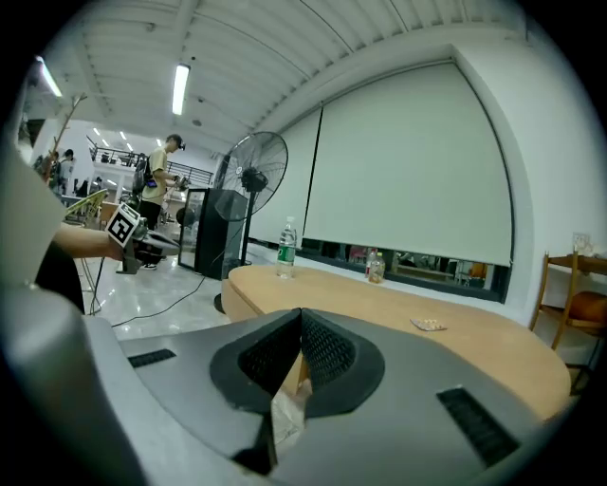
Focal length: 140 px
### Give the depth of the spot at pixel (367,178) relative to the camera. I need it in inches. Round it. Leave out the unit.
43

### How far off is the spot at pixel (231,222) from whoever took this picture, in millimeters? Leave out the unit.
1556

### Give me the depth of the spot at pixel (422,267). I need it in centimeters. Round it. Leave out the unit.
83

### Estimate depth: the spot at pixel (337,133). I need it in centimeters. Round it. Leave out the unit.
136

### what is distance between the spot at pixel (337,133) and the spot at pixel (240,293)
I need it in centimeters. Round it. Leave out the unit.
177

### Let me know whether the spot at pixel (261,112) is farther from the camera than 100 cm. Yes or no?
Yes

